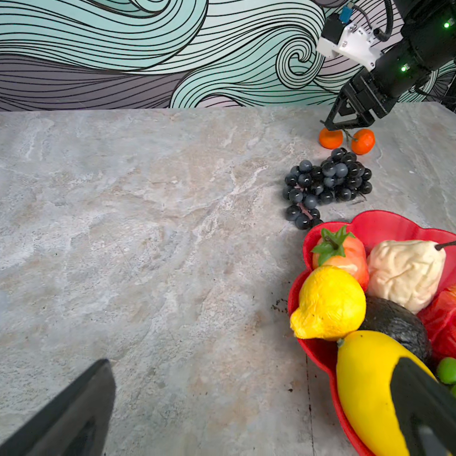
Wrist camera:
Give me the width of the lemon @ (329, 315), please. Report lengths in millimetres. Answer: about 50 millimetres
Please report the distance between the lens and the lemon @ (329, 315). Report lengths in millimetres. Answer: about 221 millimetres
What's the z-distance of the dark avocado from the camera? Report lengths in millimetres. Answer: about 247 millimetres
